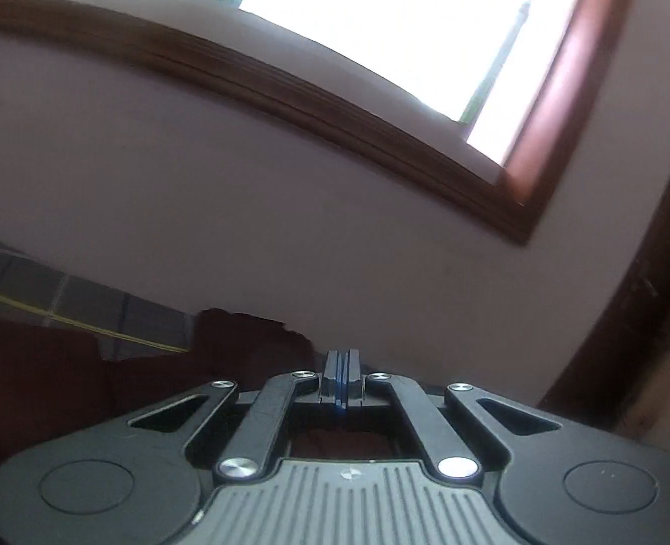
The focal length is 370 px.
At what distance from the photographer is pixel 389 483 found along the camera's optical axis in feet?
0.187

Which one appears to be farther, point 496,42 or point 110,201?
point 496,42

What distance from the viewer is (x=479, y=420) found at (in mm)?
73

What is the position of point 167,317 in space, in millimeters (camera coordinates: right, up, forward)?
(-263, -71, 544)

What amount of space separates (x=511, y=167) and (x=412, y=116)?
11.21 inches

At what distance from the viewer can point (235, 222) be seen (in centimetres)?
52.1

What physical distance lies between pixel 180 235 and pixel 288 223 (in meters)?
0.160

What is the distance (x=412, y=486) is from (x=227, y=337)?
54.0 centimetres

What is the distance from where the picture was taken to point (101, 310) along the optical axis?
48.7cm

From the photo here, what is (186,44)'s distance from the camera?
1.396 ft

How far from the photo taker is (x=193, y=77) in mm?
438

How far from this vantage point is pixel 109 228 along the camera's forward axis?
474 millimetres

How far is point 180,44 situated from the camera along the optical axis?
16.62 inches

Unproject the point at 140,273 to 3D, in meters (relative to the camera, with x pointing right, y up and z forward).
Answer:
(-0.295, -0.002, 0.513)

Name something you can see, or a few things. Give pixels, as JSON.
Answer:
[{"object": "window", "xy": [355, 11]}]

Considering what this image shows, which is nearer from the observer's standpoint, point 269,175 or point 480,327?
point 269,175

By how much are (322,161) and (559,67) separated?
601 millimetres

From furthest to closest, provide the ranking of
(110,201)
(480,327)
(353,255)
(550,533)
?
(480,327)
(353,255)
(110,201)
(550,533)
